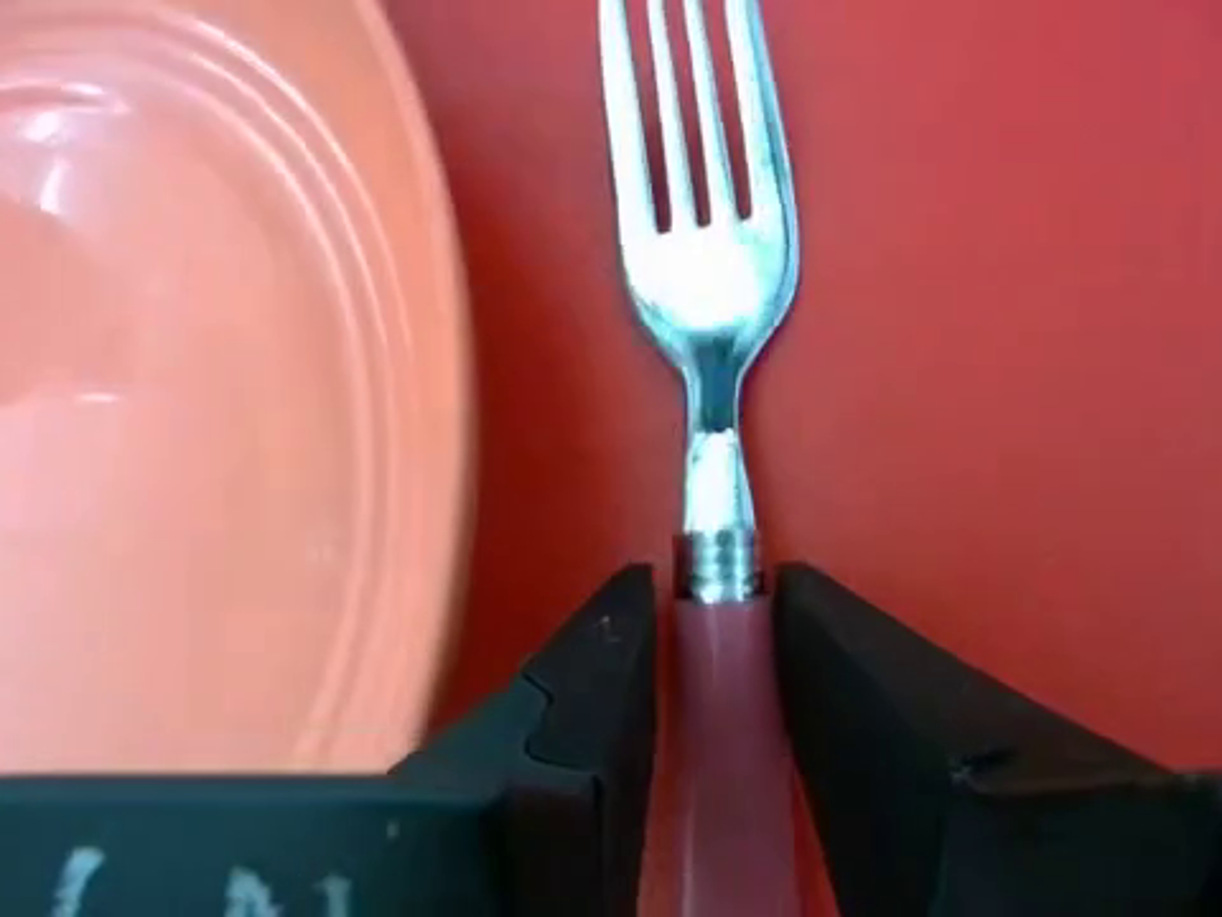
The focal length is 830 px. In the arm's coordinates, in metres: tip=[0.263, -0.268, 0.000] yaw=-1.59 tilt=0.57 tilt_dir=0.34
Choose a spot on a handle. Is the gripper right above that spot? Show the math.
Handle: pixel (737, 816)
Where the gripper would land: (714, 609)
Gap right in the picture ~ 0.002 m
Gap up in the picture ~ -0.025 m
Picture right, in the arm's axes = (cos(yaw), sin(yaw)) = (cos(-1.59), sin(-1.59)) = (-0.019, -1.000)
Picture up, in the arm's axes = (-sin(yaw), cos(yaw)) = (1.000, -0.019)
Move = gap right * picture right + gap up * picture up = 0.002 * (-0.019, -1.000) + (-0.025) * (1.000, -0.019) = (-0.025, -0.002) m
Goal = tip + move = (0.263, -0.268) + (-0.025, -0.002) = (0.238, -0.270) m
Length of the move = sqrt((-0.025)**2 + (-0.002)**2) = 0.025 m
Lined up (within 0.02 m)? 0.025 >= 0.02, so no
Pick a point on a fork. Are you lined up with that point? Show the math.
Fork: pixel (714, 268)
Where the gripper would land: (714, 609)
Gap right in the picture ~ 0.001 m
Gap up in the picture ~ 0.046 m
Picture right, in the arm's axes = (cos(yaw), sin(yaw)) = (cos(-1.59), sin(-1.59)) = (-0.019, -1.000)
Picture up, in the arm's axes = (-sin(yaw), cos(yaw)) = (1.000, -0.019)
Move = gap right * picture right + gap up * picture up = 0.001 * (-0.019, -1.000) + 0.046 * (1.000, -0.019) = (0.046, -0.002) m
Goal = tip + move = (0.263, -0.268) + (0.046, -0.002) = (0.309, -0.270) m
Length of the move = sqrt(0.046**2 + (-0.002)**2) = 0.046 m
Lined up (within 0.02 m)? 0.046 >= 0.02, so no
